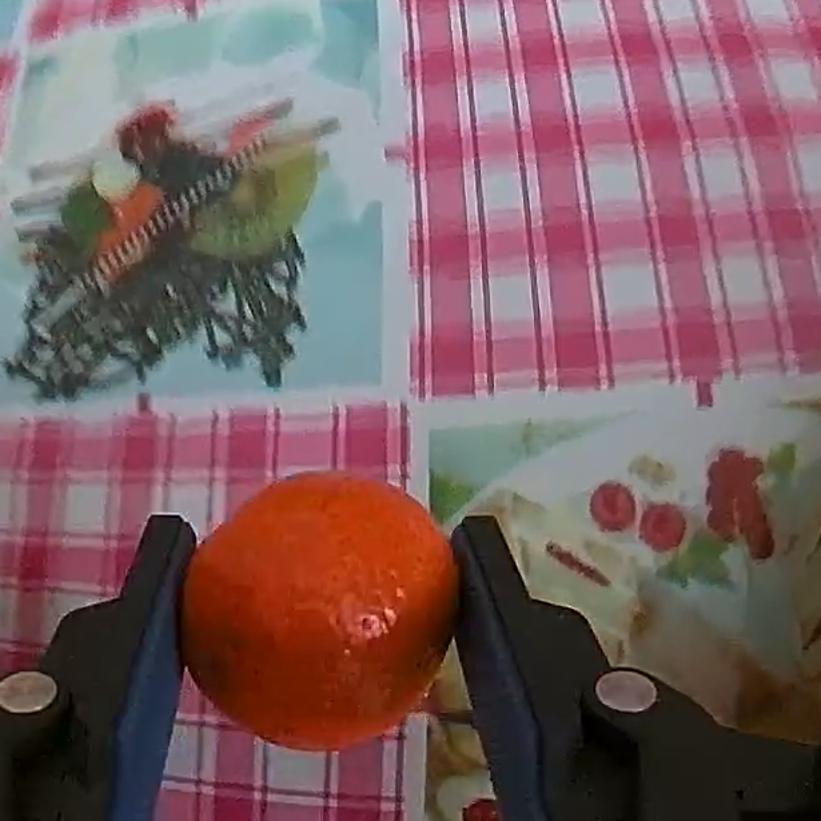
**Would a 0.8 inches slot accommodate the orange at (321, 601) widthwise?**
no

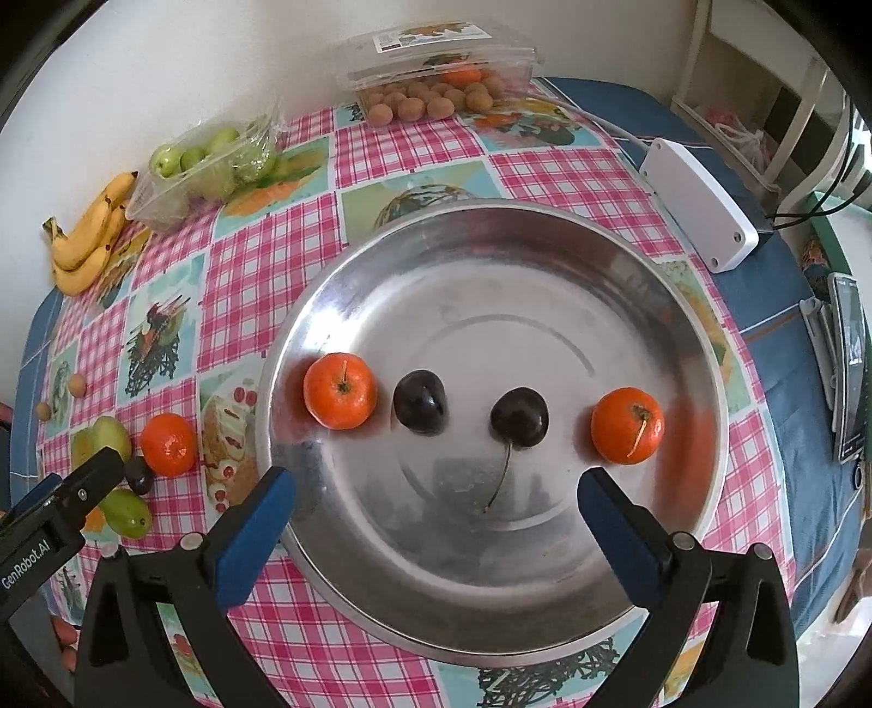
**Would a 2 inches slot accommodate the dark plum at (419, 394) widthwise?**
yes

